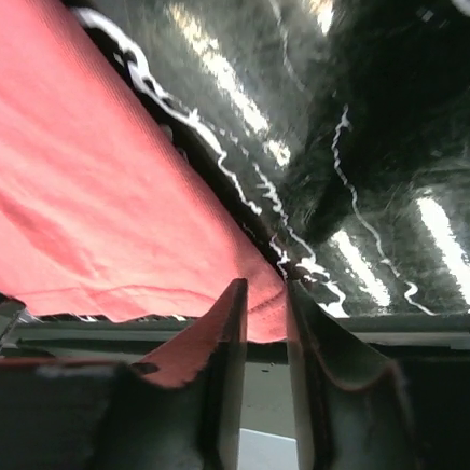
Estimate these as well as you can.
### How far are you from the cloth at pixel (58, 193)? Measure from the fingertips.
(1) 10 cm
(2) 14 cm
1

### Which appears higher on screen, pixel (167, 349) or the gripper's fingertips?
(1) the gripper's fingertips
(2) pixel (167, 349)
1

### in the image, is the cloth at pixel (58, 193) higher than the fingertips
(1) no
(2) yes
2

